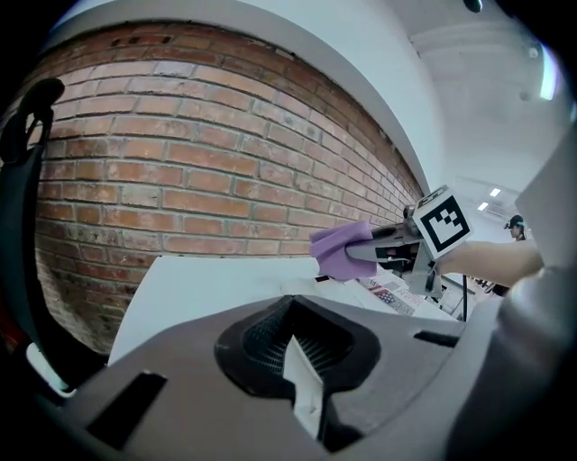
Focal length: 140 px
What's the distance from my viewpoint to the surface at 233,230? -> 37.8 cm
What's the depth of the surface at 187,152 in this frame? -> 26.0 cm
Can you tell how far the surface at 315,117 is from the camera? -> 38.2 cm
Based on this photo, what's the distance between the surface at 187,152 and the surface at 304,228? -> 42.8 cm
Work out how far the surface at 352,172 is from the camera's viewpoint. -> 54.0 cm
The surface at 389,238 from the surface at 352,172, distance? -> 46.3 cm
